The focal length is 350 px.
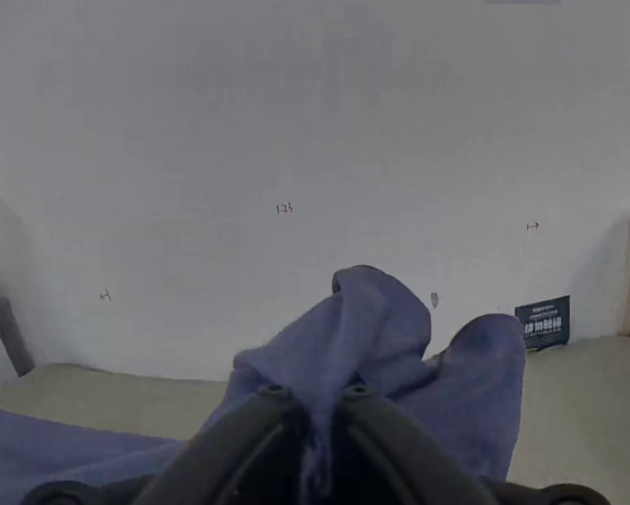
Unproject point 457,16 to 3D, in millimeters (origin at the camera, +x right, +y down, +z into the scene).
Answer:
(333, -541, 648)

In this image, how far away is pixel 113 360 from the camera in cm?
105.9

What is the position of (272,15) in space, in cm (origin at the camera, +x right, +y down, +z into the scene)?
(-10.4, -55.4, 69.8)

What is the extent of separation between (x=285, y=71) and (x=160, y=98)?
1.098 feet

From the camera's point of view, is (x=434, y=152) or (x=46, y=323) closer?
(x=434, y=152)

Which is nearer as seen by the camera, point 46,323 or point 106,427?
point 106,427

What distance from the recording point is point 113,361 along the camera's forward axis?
1061mm

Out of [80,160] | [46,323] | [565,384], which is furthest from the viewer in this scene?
[46,323]

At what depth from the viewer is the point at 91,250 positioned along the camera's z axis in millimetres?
951

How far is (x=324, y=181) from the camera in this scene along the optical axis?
804 mm

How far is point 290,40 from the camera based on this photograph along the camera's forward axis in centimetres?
71.3

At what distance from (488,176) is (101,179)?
1.03 meters

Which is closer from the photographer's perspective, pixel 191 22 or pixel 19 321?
pixel 191 22

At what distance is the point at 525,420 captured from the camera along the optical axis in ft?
1.98

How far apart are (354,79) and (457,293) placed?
57.7 centimetres

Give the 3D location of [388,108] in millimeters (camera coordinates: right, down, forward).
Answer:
(167, -321, 737)

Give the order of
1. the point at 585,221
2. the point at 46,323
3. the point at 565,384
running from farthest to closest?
the point at 46,323
the point at 585,221
the point at 565,384

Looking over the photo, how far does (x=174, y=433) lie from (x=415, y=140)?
901mm

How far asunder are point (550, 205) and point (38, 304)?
1.70 m

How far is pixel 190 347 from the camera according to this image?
0.99m

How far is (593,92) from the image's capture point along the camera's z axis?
2.117 ft

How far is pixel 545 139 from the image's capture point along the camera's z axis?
0.70 meters

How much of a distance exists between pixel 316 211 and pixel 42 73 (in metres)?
0.98
